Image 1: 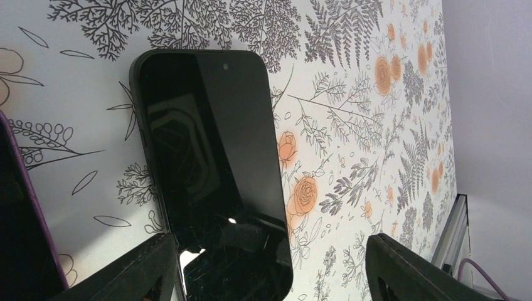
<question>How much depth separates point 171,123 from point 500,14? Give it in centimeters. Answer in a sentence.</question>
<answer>Point 500,14 sits deeper in the scene than point 171,123, by 34.4 cm.</answer>
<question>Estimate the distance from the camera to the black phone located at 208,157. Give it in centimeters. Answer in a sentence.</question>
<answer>The distance between the lens and the black phone located at 208,157 is 12.6 cm.</answer>
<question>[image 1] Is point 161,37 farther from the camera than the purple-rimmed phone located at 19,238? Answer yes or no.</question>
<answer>Yes.</answer>
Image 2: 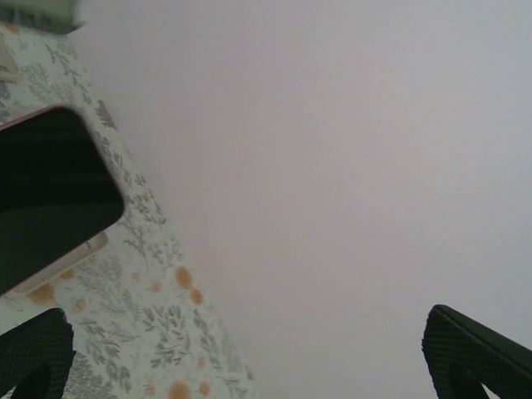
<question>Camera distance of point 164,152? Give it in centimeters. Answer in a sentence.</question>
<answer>From where the picture was taken, point 164,152 is about 58.8 cm away.</answer>
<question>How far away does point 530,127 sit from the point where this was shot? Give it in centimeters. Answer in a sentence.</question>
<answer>From where the picture was taken, point 530,127 is about 41.7 cm away.</answer>
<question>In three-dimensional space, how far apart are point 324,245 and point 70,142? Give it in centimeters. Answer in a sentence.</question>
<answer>Between point 324,245 and point 70,142, the distance is 41.4 cm.</answer>
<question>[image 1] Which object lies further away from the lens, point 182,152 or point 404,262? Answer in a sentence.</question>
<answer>Of point 182,152 and point 404,262, the more distant from the viewpoint is point 182,152.</answer>
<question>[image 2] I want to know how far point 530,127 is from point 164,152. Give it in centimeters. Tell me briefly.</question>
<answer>Straight-line distance, point 530,127 to point 164,152: 49.6 cm.</answer>
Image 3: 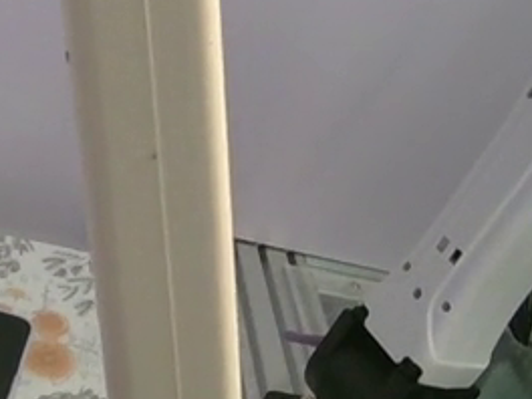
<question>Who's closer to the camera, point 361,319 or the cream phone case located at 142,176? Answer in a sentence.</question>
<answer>Between point 361,319 and the cream phone case located at 142,176, the one more in the foreground is the cream phone case located at 142,176.</answer>
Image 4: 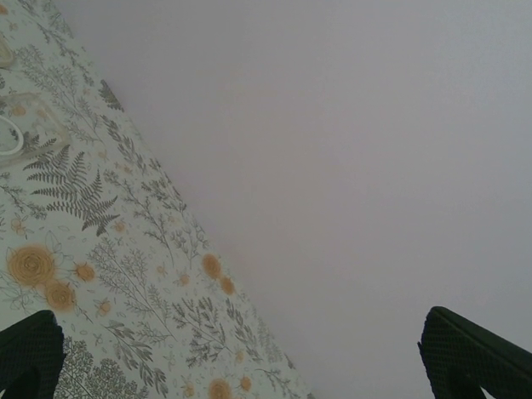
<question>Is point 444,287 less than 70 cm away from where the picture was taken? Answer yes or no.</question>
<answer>Yes.</answer>
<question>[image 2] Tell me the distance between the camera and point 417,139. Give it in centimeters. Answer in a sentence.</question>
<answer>The estimated depth of point 417,139 from the camera is 45.8 cm.</answer>
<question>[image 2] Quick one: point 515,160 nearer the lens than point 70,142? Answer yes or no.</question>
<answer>No.</answer>
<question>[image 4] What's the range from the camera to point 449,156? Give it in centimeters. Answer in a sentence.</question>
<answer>The depth of point 449,156 is 43.2 cm.</answer>
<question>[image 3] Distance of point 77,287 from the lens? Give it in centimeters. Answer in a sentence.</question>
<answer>From where the picture was taken, point 77,287 is about 69.5 cm away.</answer>
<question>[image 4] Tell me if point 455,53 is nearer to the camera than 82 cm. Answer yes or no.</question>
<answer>Yes.</answer>
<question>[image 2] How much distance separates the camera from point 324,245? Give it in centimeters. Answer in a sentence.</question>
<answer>The distance between the camera and point 324,245 comes out to 53.3 cm.</answer>
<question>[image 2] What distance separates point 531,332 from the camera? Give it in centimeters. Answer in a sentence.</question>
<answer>The distance between the camera and point 531,332 comes out to 46.8 cm.</answer>
